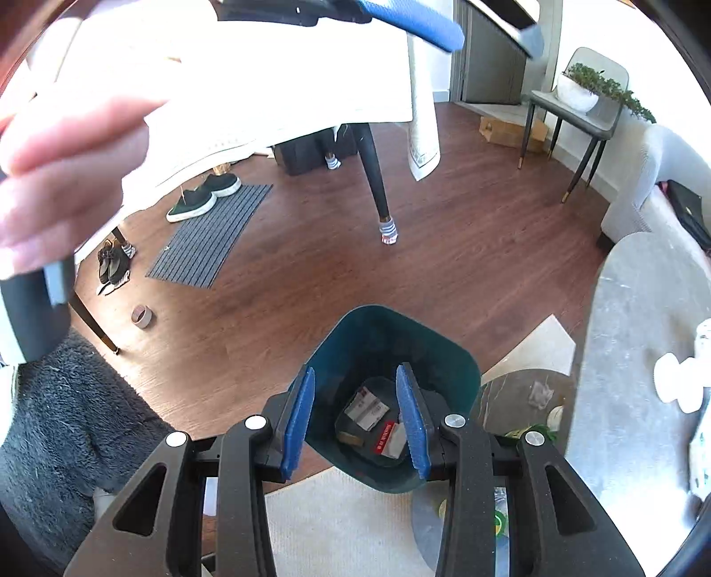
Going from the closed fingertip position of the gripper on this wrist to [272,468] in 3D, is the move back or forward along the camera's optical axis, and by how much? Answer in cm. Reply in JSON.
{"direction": "back", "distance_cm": 6.8}

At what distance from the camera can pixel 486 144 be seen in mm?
1247

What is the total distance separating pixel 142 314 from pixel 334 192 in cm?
87.3

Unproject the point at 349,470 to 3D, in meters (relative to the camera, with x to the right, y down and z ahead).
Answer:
(-0.007, 0.224, 0.309)

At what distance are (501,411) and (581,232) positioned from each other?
3.097ft

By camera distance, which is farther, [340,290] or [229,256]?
[229,256]

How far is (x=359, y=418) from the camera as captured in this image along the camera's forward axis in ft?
1.844

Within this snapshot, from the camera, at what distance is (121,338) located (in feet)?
2.452

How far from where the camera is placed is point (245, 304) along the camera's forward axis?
0.775m

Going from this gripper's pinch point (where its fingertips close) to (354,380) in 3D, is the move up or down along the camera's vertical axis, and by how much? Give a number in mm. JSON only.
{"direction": "down", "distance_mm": 136}

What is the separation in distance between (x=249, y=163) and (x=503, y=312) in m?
1.386

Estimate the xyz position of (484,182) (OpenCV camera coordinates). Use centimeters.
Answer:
(56.9, -51.4, 102.7)

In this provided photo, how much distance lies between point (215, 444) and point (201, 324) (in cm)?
80.8

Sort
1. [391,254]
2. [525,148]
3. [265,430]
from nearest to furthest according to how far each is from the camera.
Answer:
[265,430], [391,254], [525,148]

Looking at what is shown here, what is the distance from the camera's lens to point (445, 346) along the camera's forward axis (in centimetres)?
37.3

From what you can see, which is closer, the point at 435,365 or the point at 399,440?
the point at 435,365

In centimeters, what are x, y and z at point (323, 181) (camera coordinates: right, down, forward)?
(-13.4, -50.6, 108.8)

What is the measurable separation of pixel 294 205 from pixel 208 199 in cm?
43.8

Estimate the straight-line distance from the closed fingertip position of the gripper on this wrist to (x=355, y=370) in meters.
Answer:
0.429

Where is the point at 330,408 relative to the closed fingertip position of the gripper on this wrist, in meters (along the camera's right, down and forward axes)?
(-0.052, 0.192, 0.409)

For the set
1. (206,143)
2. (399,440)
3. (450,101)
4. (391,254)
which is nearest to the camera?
(206,143)

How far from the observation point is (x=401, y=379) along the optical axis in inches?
4.26

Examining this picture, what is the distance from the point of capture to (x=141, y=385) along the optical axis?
25.49 inches

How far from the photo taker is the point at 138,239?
3.436 ft

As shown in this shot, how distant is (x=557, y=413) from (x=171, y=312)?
1107 mm

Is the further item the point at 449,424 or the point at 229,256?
the point at 229,256

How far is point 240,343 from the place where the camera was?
70.8 cm
